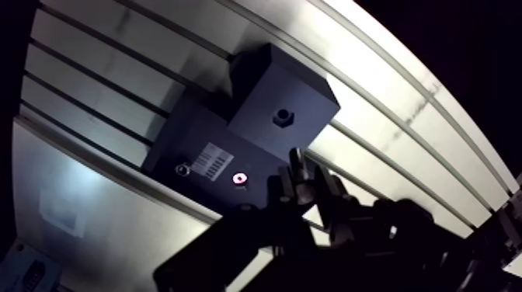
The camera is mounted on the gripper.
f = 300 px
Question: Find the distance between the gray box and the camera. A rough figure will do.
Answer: I'd say 25 centimeters.

